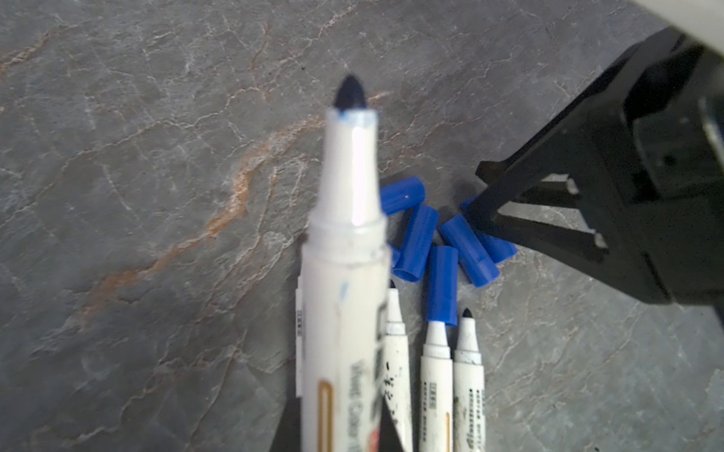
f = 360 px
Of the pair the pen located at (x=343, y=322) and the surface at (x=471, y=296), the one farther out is the surface at (x=471, y=296).
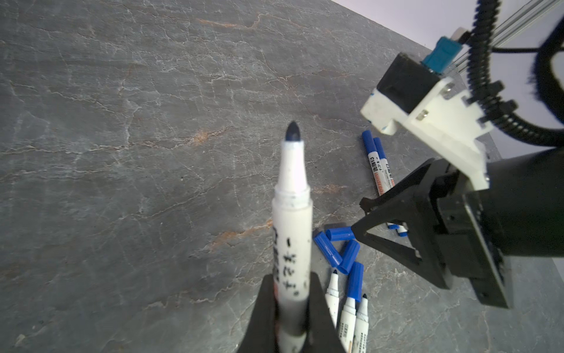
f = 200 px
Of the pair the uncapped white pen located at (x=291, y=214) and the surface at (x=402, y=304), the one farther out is the surface at (x=402, y=304).
